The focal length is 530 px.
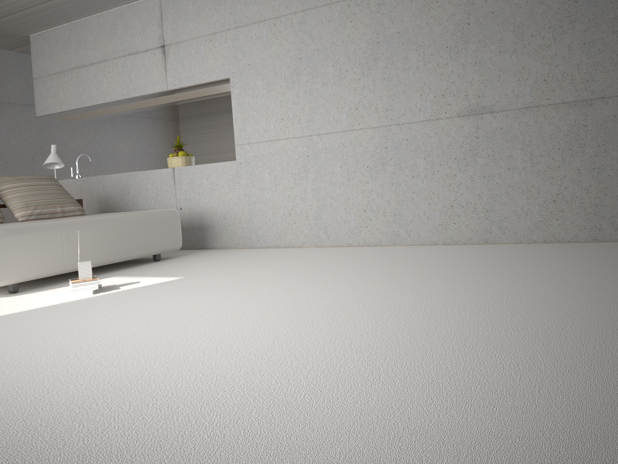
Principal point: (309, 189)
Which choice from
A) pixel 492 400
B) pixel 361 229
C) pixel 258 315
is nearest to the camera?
pixel 492 400

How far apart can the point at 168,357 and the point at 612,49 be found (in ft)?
13.6

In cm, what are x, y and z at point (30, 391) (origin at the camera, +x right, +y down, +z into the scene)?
(-99, 72, 189)

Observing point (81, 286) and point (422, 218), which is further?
point (422, 218)

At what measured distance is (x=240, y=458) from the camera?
1297 mm

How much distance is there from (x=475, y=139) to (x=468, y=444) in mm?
3915

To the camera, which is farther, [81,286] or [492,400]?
[81,286]

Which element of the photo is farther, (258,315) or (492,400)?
(258,315)

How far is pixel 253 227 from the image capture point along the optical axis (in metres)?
6.05

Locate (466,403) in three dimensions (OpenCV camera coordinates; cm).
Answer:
(45, 61, 151)

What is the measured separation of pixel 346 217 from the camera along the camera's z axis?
5502mm

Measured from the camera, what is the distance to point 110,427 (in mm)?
1536

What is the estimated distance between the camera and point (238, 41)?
19.8 ft

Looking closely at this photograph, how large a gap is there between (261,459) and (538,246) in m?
3.79

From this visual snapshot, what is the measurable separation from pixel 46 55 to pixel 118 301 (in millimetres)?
5452

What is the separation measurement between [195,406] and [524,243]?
3.81 meters

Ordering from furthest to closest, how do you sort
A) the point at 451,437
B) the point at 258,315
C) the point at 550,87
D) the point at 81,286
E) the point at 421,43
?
1. the point at 421,43
2. the point at 550,87
3. the point at 81,286
4. the point at 258,315
5. the point at 451,437

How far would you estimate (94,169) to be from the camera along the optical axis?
31.7ft

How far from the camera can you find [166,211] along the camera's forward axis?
561 centimetres

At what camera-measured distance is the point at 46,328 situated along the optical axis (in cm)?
286

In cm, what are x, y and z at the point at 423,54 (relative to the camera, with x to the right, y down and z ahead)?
(108, -128, 506)

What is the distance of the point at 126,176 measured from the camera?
22.7ft

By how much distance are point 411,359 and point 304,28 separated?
4.40 metres
